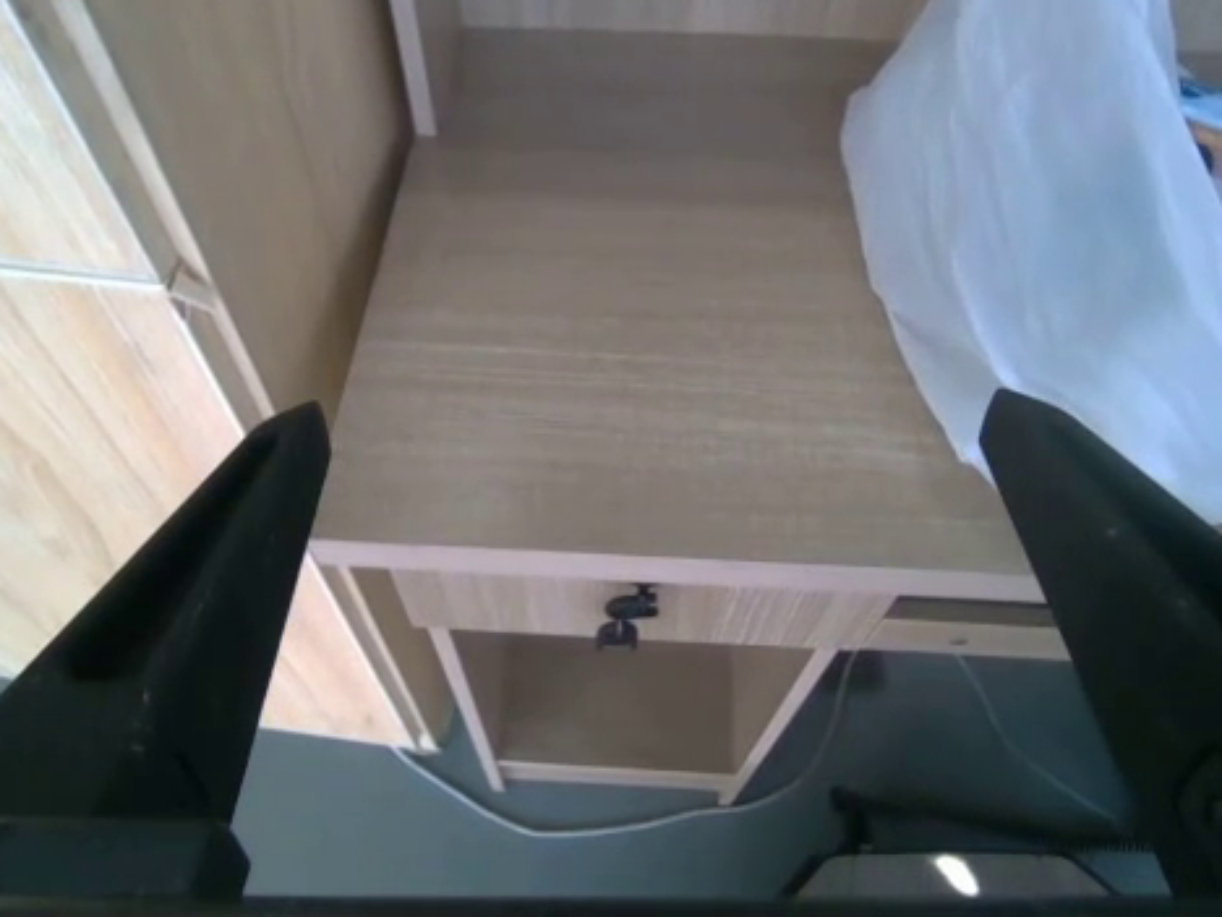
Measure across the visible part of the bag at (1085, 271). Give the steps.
Physical size ≈ 16.0 cm
Edge pixels: (910, 367), (1218, 200)
Size in pixels = √((1218 - 910)² + (367 - 200)²) = 350 px
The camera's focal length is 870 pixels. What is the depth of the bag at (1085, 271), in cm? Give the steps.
Distance from the camera = focal length · physical size / size in pixels = 870 · 16.0 / 350 = 39.8 cm
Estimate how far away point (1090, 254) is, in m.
0.38
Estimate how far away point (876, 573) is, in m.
0.42
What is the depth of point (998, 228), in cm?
41.4
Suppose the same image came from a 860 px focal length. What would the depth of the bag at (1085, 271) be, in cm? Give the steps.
Distance from the camera = focal length · physical size / size in pixels = 860 · 16.0 / 350 = 39.3 cm
